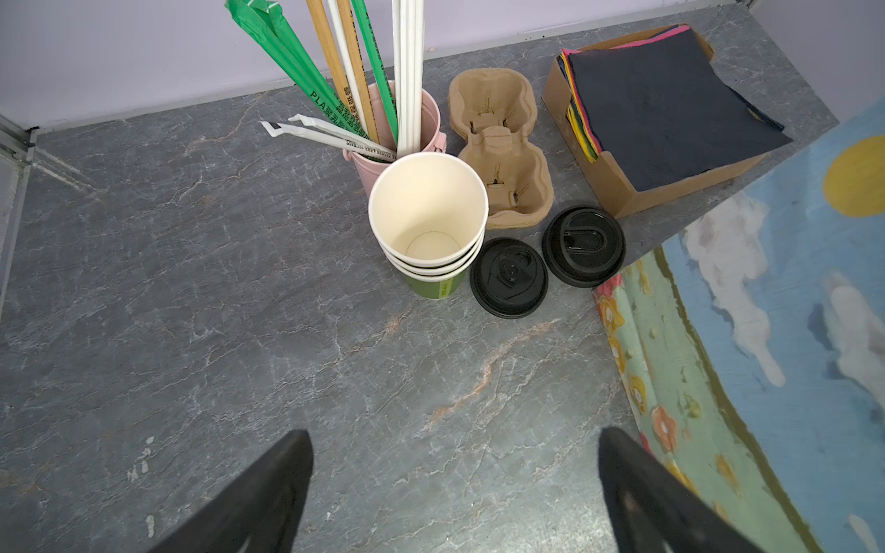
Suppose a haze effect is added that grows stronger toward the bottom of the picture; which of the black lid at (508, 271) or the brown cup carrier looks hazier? the black lid
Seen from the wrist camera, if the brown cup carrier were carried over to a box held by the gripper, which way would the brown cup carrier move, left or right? left
